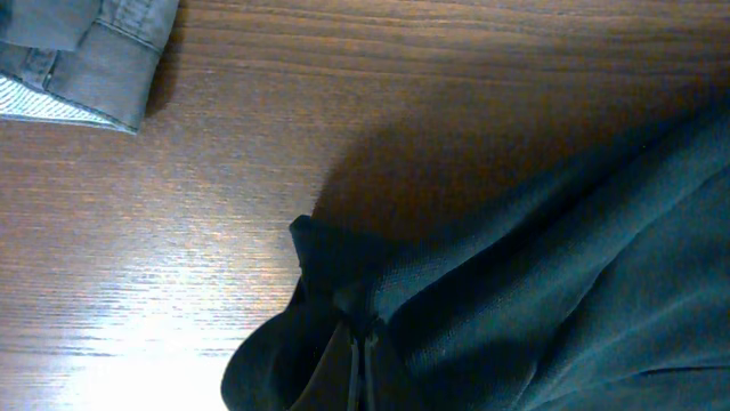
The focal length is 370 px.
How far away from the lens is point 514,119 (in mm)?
183

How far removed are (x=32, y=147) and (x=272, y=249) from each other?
128mm

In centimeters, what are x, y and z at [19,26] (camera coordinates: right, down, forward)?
(-13.4, -7.0, 14.3)

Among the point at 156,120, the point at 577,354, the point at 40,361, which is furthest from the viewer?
the point at 40,361

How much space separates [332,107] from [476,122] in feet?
0.233

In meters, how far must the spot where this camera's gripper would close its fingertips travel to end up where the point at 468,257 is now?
0.100

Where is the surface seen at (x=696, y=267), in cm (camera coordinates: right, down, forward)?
(17.9, 3.3, 19.9)

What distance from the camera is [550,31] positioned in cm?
17.1

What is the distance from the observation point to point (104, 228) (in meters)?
0.196

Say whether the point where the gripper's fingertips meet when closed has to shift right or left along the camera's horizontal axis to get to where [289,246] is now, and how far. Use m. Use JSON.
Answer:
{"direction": "left", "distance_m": 0.041}

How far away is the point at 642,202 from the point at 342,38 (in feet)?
0.541

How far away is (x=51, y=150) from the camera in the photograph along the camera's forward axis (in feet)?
0.600

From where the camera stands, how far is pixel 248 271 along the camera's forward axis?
0.205m

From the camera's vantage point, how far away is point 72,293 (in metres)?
0.207

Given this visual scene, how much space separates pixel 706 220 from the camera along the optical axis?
0.194m

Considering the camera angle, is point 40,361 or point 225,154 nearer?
point 225,154

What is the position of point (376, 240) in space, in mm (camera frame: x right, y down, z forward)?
(6, 18, 197)

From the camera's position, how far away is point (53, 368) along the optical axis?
0.222 m

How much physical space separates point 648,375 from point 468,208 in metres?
0.151

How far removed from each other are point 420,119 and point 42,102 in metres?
0.171

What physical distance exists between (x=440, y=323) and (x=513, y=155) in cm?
9.2

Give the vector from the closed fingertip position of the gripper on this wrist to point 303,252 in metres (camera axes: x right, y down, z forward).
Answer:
(-0.031, -0.010, 0.097)

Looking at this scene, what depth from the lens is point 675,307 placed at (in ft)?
0.668

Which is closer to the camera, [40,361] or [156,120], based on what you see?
[156,120]

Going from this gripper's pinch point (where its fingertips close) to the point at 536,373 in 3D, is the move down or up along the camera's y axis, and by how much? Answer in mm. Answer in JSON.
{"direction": "down", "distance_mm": 58}

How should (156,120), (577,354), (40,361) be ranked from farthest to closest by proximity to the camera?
1. (40,361)
2. (577,354)
3. (156,120)

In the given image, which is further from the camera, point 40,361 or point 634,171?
point 40,361
